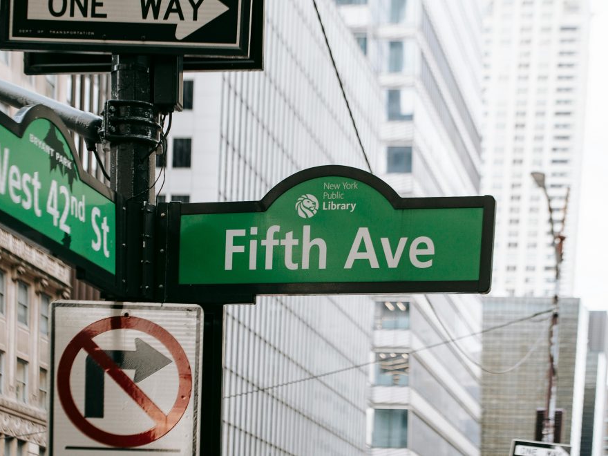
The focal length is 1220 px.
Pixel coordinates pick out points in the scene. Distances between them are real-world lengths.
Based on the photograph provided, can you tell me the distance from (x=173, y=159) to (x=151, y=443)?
177ft

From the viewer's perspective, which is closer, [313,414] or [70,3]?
[70,3]

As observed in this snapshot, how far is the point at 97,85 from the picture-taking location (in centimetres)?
5009

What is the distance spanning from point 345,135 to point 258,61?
7069cm

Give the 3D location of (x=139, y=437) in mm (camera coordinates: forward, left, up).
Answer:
(3894, 522, -667)

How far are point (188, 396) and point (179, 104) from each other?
1.38m

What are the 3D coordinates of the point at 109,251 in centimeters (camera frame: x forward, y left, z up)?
(413, 66, -8)

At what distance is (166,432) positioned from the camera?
3.90m

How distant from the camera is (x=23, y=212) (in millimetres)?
3565

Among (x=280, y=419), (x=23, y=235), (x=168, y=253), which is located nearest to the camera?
(x=23, y=235)

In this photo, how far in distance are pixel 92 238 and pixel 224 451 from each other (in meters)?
52.9

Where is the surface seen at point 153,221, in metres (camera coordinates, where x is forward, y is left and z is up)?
(4.44, 0.55, 0.02)

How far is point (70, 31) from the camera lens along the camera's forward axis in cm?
468

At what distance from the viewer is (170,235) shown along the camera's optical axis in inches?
175

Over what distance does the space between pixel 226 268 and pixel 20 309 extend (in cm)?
4205

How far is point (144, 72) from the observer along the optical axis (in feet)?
15.4

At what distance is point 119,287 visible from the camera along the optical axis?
166 inches

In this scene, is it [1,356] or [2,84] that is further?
[1,356]

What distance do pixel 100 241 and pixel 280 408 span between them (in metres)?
59.9

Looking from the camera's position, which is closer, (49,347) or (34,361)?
(49,347)

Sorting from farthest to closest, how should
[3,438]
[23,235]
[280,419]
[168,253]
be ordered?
[280,419], [3,438], [168,253], [23,235]

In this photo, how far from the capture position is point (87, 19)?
4635 millimetres

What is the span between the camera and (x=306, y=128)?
67562mm
